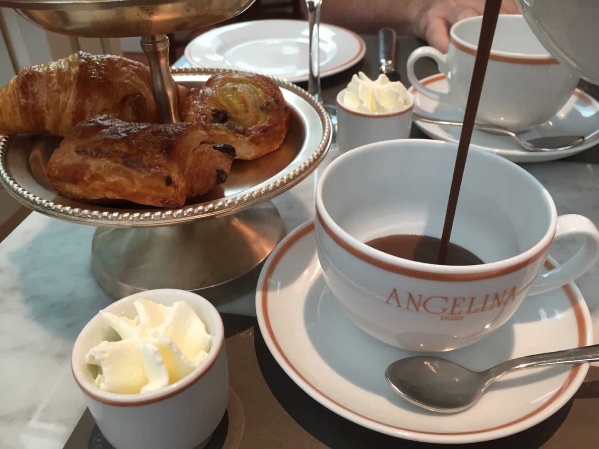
Operator: I'm trying to figure out if the white saucer at pixel (366, 357) or the metal spoon at pixel (523, 144) is closer to the camera. Which?
Robot: white saucer
Operator: I'm trying to figure out if point (471, 293) or the second white cup at pixel (506, 75) is closer to the camera. Which?
Robot: point (471, 293)
Operator: I'm trying to figure out if point (414, 197) or the whipped cream swirl at pixel (149, 348) is closer to the camera. Which?
Robot: whipped cream swirl at pixel (149, 348)
Operator: I'm trying to figure out if point (75, 243) or point (134, 329) is closer to the camera. Which?
Robot: point (134, 329)
